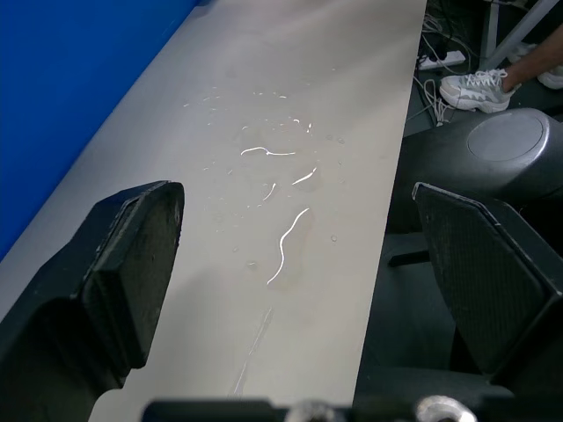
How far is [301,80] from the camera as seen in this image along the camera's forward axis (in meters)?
0.230

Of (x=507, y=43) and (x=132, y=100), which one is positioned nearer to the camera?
(x=132, y=100)

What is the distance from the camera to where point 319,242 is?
182 mm

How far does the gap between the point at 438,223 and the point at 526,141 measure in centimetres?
26.2

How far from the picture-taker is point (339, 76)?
24.0 cm

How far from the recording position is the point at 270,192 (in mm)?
188

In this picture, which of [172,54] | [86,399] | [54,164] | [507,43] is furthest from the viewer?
[507,43]

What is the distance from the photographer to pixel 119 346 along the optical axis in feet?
0.210

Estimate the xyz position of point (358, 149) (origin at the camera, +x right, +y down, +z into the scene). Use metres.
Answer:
(0.048, -0.037, 0.215)

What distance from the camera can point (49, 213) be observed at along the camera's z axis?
15.8cm

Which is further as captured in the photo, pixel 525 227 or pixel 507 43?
pixel 507 43

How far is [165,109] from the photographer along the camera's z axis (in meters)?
0.197

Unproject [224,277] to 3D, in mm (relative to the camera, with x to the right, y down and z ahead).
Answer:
(-27, 32, 164)

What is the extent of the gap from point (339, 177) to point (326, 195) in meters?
0.015

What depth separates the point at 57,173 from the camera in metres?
0.155

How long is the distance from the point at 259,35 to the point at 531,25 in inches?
46.60

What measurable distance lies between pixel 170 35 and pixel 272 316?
6.65 inches

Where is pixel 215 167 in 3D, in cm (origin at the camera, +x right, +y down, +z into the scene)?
(-3.5, -2.2, 18.8)

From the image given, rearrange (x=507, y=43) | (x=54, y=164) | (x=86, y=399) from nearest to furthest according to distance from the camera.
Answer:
(x=86, y=399)
(x=54, y=164)
(x=507, y=43)

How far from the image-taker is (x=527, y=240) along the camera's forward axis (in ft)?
0.208

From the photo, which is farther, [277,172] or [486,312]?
[277,172]

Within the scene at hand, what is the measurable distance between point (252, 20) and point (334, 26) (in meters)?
0.064

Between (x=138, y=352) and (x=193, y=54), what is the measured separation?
19.8 centimetres
